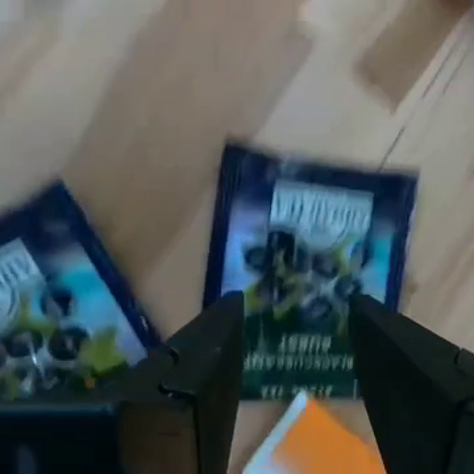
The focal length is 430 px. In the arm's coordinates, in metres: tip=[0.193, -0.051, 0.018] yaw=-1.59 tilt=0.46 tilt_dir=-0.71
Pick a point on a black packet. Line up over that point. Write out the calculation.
Black packet: pixel (312, 265)
Where the gripper would land: (282, 305)
Gap right in the picture ≈ 0.009 m
Gap up in the picture ≈ 0.012 m
Picture right, in the arm's axes = (cos(yaw), sin(yaw)) = (cos(-1.59), sin(-1.59)) = (-0.019, -1.000)
Picture up, in the arm's axes = (-sin(yaw), cos(yaw)) = (1.000, -0.019)
Move = gap right · picture right + gap up · picture up = 0.009 · (-0.019, -1.000) + 0.012 · (1.000, -0.019) = (0.012, -0.009) m
Goal = tip + move = (0.193, -0.051) + (0.012, -0.009) = (0.205, -0.060) m
Length of the move = √(0.012² + (-0.009)²) = 0.015 m
Already lined up (within 0.02 m)? 0.015 < 0.02, so yes
